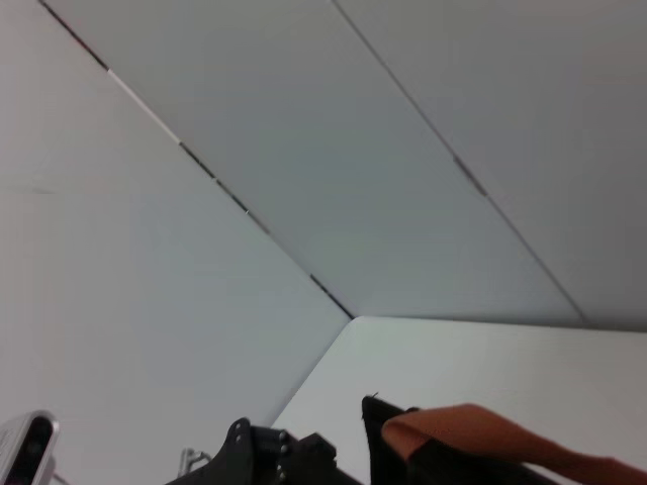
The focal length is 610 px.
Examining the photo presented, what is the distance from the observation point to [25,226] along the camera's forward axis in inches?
28.87

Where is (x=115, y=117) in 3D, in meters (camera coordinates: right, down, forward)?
(-0.276, -0.162, 0.792)

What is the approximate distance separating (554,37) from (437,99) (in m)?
0.118

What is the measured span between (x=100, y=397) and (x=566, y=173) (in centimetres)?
61.0

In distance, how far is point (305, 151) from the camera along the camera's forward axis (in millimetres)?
655

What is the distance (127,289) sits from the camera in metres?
0.793

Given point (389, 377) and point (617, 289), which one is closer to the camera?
point (617, 289)

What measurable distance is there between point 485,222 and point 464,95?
0.147 metres

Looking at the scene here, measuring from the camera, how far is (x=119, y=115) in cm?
79.4

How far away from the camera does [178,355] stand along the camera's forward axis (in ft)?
2.708

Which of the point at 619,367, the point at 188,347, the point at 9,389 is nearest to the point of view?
the point at 619,367

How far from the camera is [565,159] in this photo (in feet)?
1.440

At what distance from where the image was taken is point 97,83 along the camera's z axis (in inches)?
30.79

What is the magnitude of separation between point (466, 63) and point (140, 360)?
57.4 cm

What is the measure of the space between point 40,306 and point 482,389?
1.700 ft

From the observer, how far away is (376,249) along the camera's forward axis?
730mm

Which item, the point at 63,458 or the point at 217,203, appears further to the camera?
the point at 217,203

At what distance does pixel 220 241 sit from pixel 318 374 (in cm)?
23.9

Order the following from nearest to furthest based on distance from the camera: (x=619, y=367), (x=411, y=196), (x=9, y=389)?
(x=619, y=367) → (x=411, y=196) → (x=9, y=389)

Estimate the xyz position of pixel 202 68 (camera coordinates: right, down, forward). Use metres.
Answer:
(-0.135, -0.186, 0.650)

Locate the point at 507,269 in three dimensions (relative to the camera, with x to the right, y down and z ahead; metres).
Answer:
(0.173, 0.025, 0.599)

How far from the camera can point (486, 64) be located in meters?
0.418
